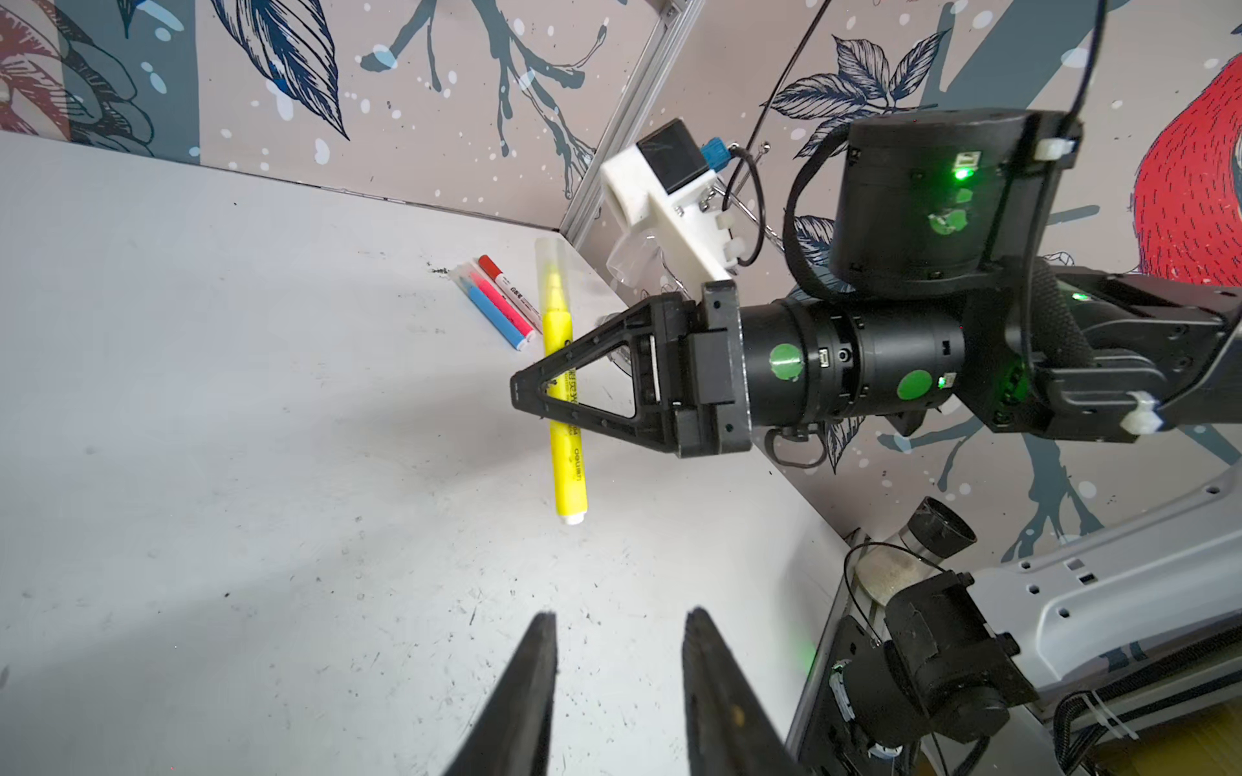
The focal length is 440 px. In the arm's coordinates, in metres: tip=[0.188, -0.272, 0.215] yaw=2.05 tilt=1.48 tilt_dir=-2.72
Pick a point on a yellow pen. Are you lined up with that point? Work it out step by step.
Yellow pen: at (558, 311)
Spot straight below the gripper: below the image
Offset right in the image ≈ -0.024 m
Offset up in the image ≈ 0.154 m
Image right, in the arm's axes = (cos(yaw), sin(yaw)) = (cos(2.05), sin(2.05)) = (-0.461, 0.887)
Image up, in the arm's axes = (-sin(yaw), cos(yaw)) = (-0.887, -0.461)
Move = offset right × image right + offset up × image up = -0.024 × (-0.461, 0.887) + 0.154 × (-0.887, -0.461) = (-0.126, -0.092) m
New position = tip + move = (0.188, -0.272) + (-0.126, -0.092) = (0.062, -0.364) m
Distance to move = √((-0.126)² + (-0.092)²) = 0.156 m
Lined up (within 0.02 m)? 0.156 ≥ 0.02, so no
